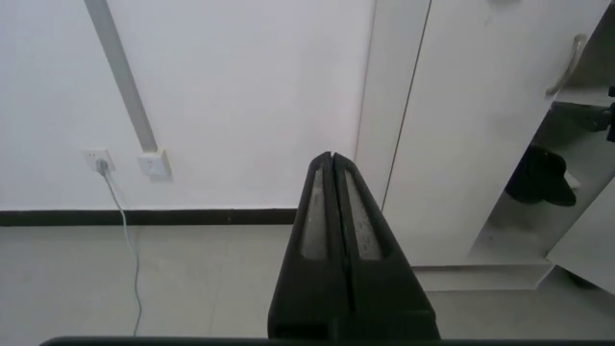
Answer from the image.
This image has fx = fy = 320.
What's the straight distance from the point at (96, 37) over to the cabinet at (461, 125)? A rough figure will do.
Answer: 0.85 metres.
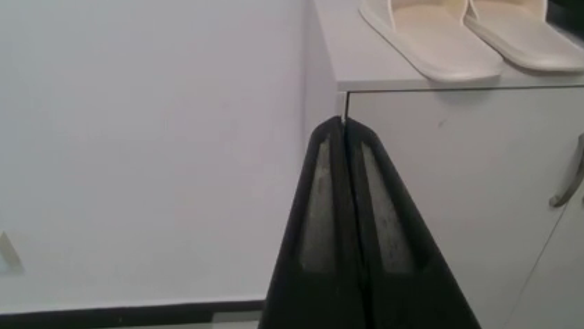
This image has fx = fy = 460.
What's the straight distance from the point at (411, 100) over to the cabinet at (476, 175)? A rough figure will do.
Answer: 0.13 metres.
